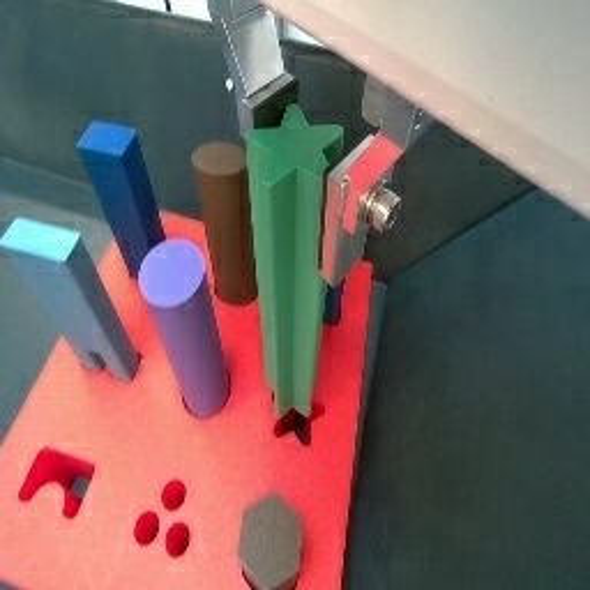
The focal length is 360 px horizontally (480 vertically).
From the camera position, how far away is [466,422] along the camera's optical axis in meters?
0.226

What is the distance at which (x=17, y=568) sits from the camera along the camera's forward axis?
20.5cm

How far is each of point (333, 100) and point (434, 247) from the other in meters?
0.136

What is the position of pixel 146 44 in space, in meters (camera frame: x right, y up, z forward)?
(-0.129, 0.170, 0.323)

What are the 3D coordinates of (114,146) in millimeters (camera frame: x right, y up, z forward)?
(-107, 69, 220)

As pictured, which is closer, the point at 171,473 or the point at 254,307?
the point at 171,473

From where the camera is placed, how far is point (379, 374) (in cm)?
30.7

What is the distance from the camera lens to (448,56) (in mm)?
64

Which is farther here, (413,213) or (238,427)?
(413,213)

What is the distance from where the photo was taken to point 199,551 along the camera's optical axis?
21.0 centimetres

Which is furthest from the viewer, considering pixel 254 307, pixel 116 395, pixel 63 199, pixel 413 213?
pixel 63 199

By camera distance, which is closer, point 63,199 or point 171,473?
point 171,473

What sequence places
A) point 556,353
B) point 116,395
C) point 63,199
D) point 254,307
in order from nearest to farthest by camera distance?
point 556,353 < point 116,395 < point 254,307 < point 63,199

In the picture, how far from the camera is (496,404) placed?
217 millimetres

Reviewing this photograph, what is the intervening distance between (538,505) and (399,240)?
0.652ft

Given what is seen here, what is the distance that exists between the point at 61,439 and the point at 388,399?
0.777 feet

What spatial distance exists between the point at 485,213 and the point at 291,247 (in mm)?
226

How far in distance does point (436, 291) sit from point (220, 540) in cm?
21.8

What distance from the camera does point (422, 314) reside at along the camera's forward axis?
30.1 centimetres

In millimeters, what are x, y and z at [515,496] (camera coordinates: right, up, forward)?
(119, -80, 187)

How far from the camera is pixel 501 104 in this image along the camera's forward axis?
0.204 ft

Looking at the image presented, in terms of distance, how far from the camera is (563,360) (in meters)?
0.200

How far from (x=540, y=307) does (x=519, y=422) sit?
6.0 cm
